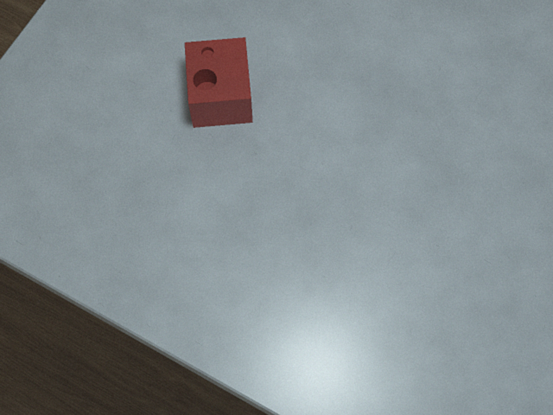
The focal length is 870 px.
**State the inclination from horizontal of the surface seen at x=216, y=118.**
90 degrees

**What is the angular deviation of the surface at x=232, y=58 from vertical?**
90 degrees

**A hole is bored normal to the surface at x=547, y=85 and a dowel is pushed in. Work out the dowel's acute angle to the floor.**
90 degrees

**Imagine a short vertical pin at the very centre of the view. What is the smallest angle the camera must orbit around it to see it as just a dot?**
21 degrees

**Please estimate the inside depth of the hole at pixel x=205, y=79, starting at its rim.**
3 centimetres

